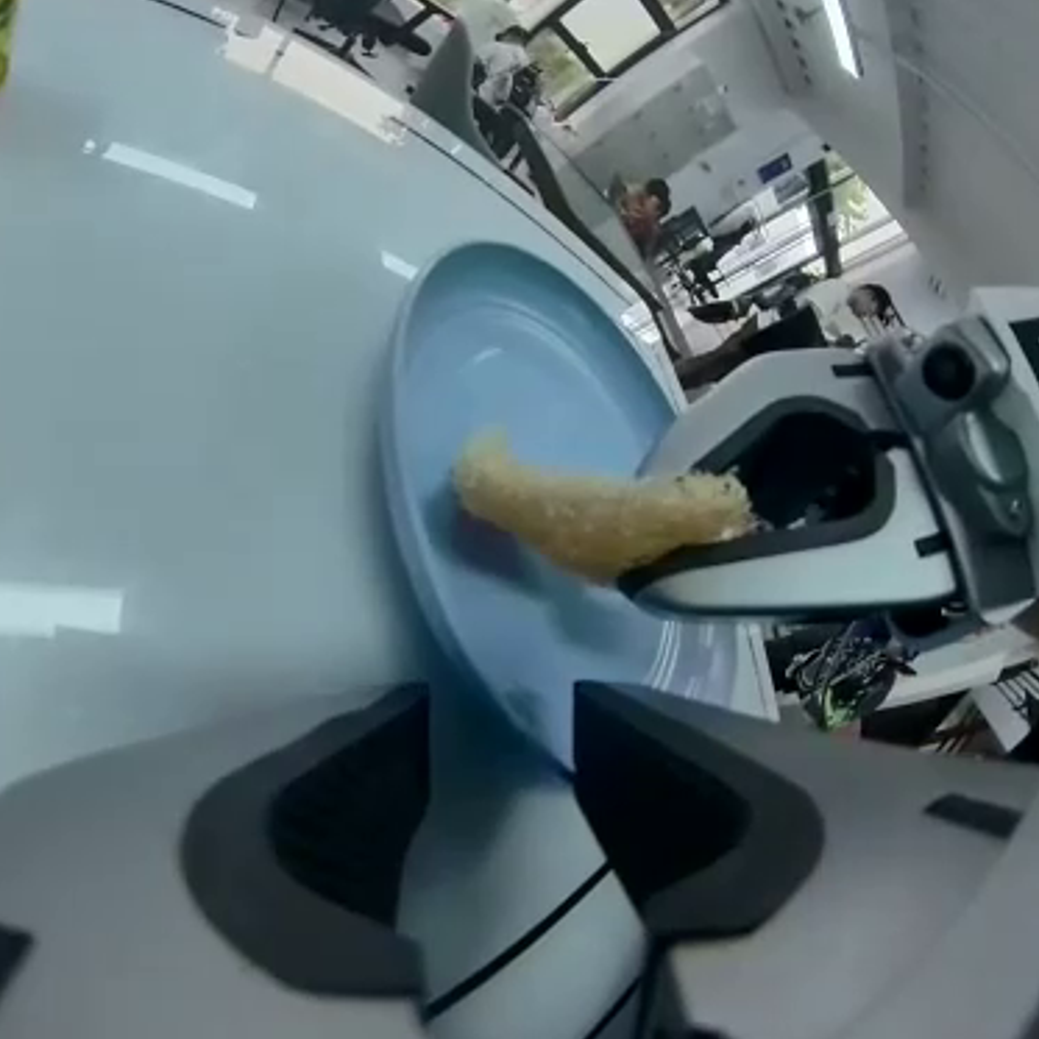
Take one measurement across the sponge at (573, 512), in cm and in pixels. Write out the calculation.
True size ~ 8.1 cm
Edges: (459, 491), (719, 540)
Size in the image = sqrt((719 - 459)**2 + (540 - 491)**2) = 265 px
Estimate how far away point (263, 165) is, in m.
0.137
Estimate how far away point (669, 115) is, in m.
2.952
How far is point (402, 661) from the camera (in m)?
0.115
